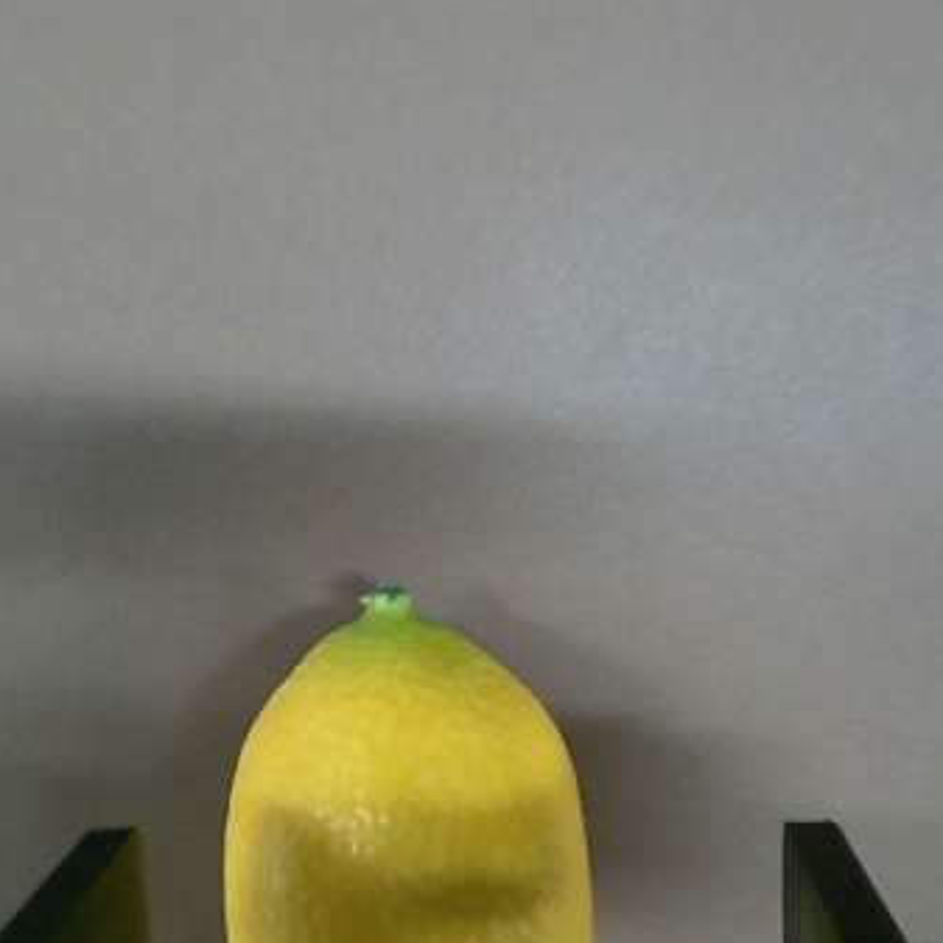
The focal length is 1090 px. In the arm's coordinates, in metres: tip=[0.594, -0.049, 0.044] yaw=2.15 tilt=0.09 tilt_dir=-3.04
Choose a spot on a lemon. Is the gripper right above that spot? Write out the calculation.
Lemon: pixel (407, 863)
Where the gripper would land: (467, 840)
Offset right in the picture: about -0.009 m
Offset up in the picture: about 0.001 m
Picture right, in the arm's axes = (cos(yaw), sin(yaw)) = (cos(2.15), sin(2.15)) = (-0.547, 0.837)
Picture up, in the arm's axes = (-sin(yaw), cos(yaw)) = (-0.837, -0.547)
Move = offset right * picture right + offset up * picture up = -0.009 * (-0.547, 0.837) + 0.001 * (-0.837, -0.547) = (0.004, -0.008) m
New position = tip + move = (0.594, -0.049) + (0.004, -0.008) = (0.598, -0.057) m
Distance to move = sqrt(0.004^2 + (-0.008)^2) = 0.009 m
Lined up (within 0.02 m)? 0.009 < 0.02, so yes
